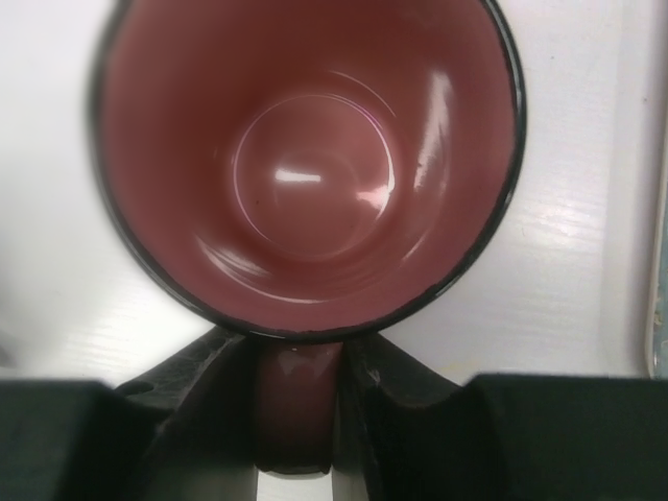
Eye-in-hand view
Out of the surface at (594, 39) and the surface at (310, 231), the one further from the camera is the surface at (594, 39).
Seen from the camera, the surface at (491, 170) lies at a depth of 9.4 centimeters.
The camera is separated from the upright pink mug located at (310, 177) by 13.2 centimeters.
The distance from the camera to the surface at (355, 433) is 8.0 centimeters.
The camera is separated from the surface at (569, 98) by 20.4 centimeters.
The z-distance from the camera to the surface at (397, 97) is 11.8 centimeters.
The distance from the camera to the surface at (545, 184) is 20.7 centimeters.
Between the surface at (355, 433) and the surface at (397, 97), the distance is 8.2 centimeters.
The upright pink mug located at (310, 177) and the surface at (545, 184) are 12.6 centimeters apart.
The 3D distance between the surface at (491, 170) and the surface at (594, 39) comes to 15.6 centimeters.
